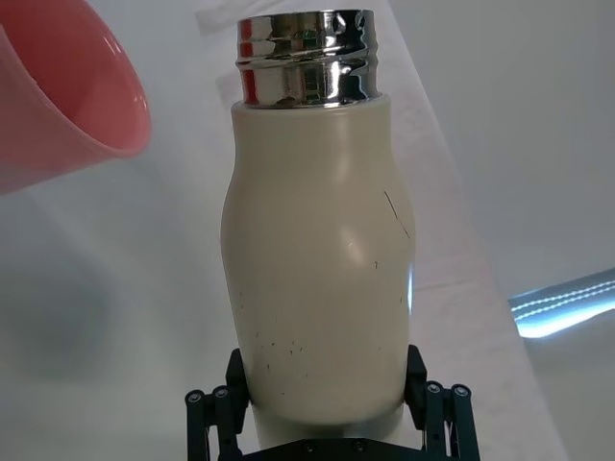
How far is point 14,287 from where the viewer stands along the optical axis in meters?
0.17

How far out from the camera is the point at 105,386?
0.19 metres

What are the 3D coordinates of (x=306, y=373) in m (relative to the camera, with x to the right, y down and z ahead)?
(-0.002, 0.048, 0.132)

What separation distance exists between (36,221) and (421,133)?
53.4cm

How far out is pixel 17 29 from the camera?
0.472ft

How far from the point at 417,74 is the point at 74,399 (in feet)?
2.06

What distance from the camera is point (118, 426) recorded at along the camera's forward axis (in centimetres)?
19.1

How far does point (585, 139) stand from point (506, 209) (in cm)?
17.6

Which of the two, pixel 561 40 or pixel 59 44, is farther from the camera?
pixel 561 40

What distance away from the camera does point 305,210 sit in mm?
108

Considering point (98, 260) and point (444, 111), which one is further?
point (444, 111)

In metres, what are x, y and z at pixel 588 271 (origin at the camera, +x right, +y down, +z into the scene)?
(0.533, 0.067, 0.720)

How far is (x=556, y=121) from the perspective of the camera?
664 mm

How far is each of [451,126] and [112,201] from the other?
1.965 feet

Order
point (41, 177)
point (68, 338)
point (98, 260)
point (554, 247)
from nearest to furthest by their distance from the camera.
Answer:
point (41, 177) < point (68, 338) < point (98, 260) < point (554, 247)

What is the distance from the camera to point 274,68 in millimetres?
100

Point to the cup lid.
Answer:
(67, 107)

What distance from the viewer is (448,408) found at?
14.4 centimetres

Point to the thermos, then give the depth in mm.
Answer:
(317, 250), 111 mm
